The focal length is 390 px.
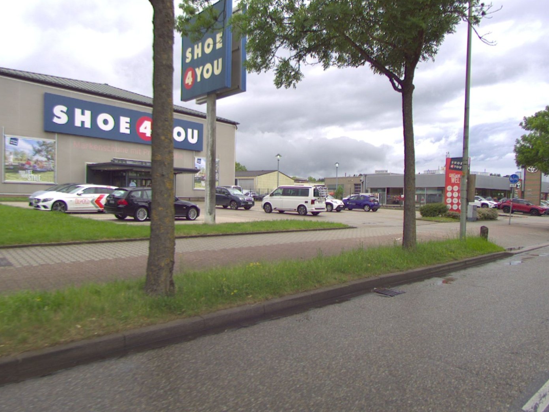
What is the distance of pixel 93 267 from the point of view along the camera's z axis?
7.24 metres

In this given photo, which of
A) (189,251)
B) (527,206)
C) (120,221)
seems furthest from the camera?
(527,206)

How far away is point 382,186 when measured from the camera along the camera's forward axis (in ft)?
192

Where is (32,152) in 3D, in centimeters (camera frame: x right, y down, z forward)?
(-2113, -447, 3336)

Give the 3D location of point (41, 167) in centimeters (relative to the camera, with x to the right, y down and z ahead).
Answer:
(-2067, -328, 3400)

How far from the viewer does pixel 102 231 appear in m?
11.0

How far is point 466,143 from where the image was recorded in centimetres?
1274

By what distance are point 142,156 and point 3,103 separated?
13.4 m

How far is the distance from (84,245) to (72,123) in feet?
100

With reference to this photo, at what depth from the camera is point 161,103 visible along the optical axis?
5.18 m

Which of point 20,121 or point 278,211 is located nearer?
point 278,211

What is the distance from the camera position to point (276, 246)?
36.1 feet

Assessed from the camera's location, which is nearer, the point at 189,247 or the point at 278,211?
the point at 189,247

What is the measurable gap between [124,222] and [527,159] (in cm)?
2418

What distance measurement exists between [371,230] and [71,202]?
46.5 ft

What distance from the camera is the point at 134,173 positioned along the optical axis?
41.7 m

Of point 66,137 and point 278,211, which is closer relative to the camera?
point 278,211

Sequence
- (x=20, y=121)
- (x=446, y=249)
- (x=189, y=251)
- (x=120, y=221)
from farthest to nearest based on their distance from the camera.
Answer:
(x=20, y=121)
(x=120, y=221)
(x=446, y=249)
(x=189, y=251)

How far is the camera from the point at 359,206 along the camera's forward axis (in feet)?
120

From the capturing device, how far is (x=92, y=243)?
9985 millimetres

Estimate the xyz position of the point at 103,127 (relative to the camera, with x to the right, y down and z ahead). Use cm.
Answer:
(-1689, -742, 3798)

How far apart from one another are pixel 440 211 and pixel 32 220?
978 inches

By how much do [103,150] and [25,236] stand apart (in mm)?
31323
